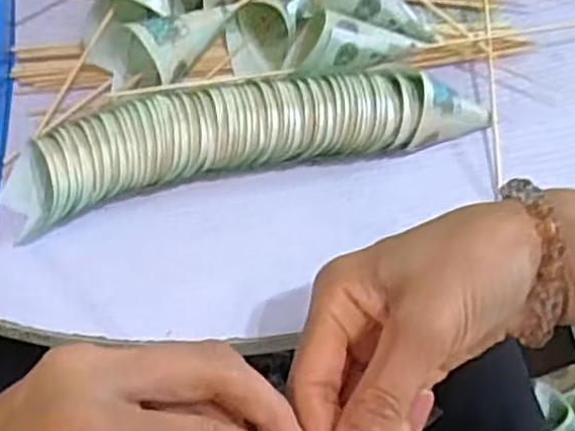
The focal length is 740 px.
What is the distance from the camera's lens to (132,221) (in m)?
0.382

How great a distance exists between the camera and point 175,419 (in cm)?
22.0

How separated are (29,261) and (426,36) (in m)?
0.253

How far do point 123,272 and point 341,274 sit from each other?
5.07 inches

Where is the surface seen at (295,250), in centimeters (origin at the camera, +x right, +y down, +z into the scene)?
(0.4, 1.8, 38.7)

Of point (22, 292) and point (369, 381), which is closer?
point (369, 381)

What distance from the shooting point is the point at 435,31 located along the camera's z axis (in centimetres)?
43.4

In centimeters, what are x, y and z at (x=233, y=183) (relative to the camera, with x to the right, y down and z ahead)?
(-2.9, -1.8, 40.0)

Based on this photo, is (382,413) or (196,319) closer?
(382,413)

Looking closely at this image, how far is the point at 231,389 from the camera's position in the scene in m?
0.242

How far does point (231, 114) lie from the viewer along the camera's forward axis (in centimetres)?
37.5

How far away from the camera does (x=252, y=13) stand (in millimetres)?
427

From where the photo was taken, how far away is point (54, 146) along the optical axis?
35.3cm

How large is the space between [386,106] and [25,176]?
0.192 m

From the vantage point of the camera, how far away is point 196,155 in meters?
0.370

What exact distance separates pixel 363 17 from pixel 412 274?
0.632 feet

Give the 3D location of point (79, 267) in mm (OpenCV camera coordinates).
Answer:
(-106, 26, 368)

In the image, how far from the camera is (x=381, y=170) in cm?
41.0

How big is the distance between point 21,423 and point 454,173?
0.274m

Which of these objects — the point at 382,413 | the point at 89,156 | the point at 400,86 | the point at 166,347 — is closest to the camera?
the point at 166,347

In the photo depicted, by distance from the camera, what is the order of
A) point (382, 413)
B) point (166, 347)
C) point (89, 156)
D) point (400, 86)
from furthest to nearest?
point (400, 86), point (89, 156), point (382, 413), point (166, 347)

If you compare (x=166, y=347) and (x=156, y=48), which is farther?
(x=156, y=48)

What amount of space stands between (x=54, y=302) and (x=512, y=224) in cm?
21.6
